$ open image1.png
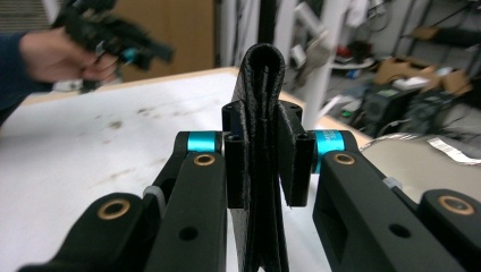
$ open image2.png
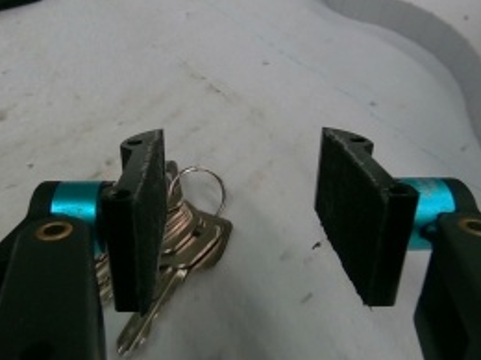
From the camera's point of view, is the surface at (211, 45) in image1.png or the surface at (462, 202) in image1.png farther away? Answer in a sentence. The surface at (211, 45) in image1.png sits farther back.
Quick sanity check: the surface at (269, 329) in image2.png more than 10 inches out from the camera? no
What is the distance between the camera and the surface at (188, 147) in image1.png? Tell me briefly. Close to 3.4 inches.
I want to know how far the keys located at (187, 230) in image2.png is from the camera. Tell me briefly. Somewhere near 5.2 inches.
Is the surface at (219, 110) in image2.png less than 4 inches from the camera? no
